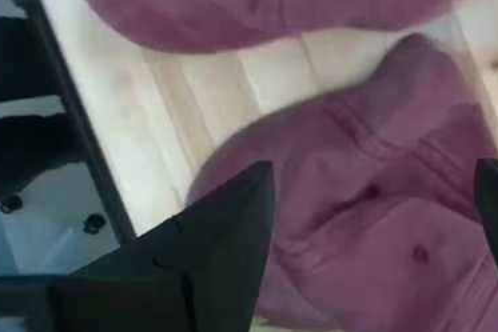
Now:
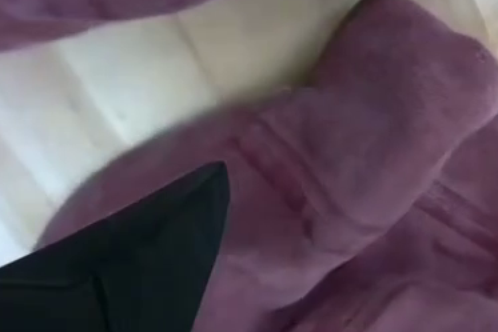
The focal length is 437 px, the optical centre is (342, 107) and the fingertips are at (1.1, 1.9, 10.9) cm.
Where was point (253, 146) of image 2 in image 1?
[334, 110]
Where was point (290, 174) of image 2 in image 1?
[352, 120]
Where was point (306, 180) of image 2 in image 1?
[358, 122]
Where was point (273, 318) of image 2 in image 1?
[332, 206]
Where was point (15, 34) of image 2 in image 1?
[223, 43]
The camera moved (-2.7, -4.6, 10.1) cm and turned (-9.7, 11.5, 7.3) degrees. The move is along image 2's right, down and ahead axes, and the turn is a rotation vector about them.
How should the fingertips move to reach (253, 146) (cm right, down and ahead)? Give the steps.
Match in image 1: (334, 110)
Lens distortion: small
Corrected for the turn = (334, 110) rotated by (9.7, -11.5, -7.3) degrees = (240, 41)
Shift in y = 41 - 146 = -105 px
Pixels from centre = 41 - 107 = -66 px
Depth = (focal length * move down - pixels from centre * move ahead) / shift = (437 * (-4.6) - (-66) * 10.1) / (-105) = (-2010.2 - (-666.6)) / (-105) = -1343.6 / (-105) = 12.8 cm
Right of the camera = (x - centre x) * depth / focal length = (253 - 342) * 12.8 / 437 = -2.6 cm
Down from the camera = (y - centre y) * depth / focal length = (146 - 107) * 12.8 / 437 = 1.1 cm
Offset = (right, down, depth) - fingertips = (-2.6, 1.1, 12.8) - (1.1, 1.9, 10.9) = (-3.7, -0.8, 1.9) cm
Is that point where the fingertips would close? no
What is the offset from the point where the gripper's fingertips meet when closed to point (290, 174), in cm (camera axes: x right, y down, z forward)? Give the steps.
Match in image 1: (352, 120)
Lens distortion: small
Corrected for the turn = (352, 120) rotated by (9.7, -11.5, -7.3) degrees = (260, 49)
Shift in y = 49 - 174 = -125 px
Pixels from centre = 49 - 107 = -58 px
Depth = (focal length * move down - pixels from centre * move ahead) / shift = (437 * (-4.6) - (-58) * 10.1) / (-125) = (-2010.2 - (-585.8)) / (-125) = -1424.4 / (-125) = 11.4 cm
Right of the camera = (x - centre x) * depth / focal length = (290 - 342) * 11.4 / 437 = -1.4 cm
Down from the camera = (y - centre y) * depth / focal length = (174 - 107) * 11.4 / 437 = 1.7 cm
Offset = (right, down, depth) - fingertips = (-1.4, 1.7, 11.4) - (1.1, 1.9, 10.9) = (-2.5, -0.2, 0.5) cm
Is that point where the fingertips would close? maybe
